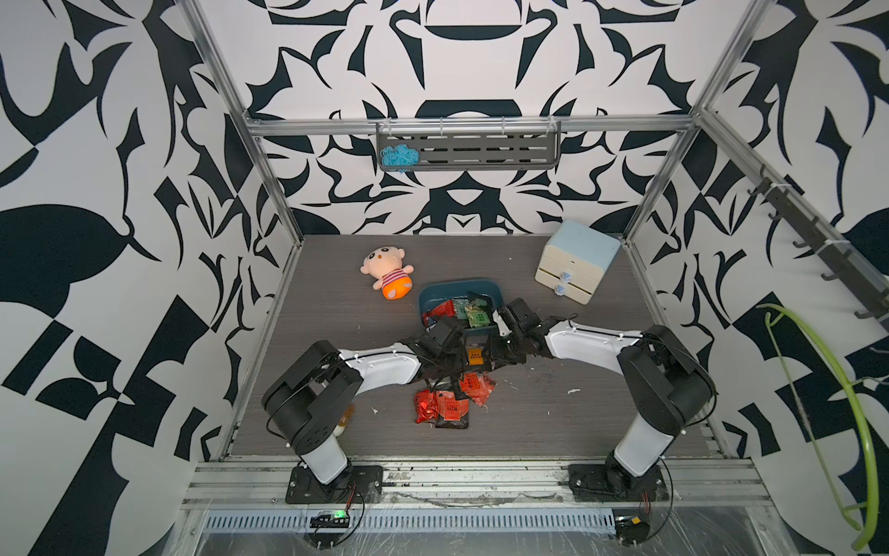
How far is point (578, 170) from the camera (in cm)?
107.2
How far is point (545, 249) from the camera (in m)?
1.002
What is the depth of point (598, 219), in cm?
121.9
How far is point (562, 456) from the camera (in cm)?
79.8
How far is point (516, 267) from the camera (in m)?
1.135
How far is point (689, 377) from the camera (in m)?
0.495
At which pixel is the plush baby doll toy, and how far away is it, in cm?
(385, 263), 104.7 cm
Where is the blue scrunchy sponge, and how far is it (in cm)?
(401, 157), 92.1 cm
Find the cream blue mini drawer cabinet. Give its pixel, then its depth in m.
(572, 263), 0.973 m
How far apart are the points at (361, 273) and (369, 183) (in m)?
0.286
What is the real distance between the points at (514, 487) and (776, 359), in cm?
58.7
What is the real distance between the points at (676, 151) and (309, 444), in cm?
114.2
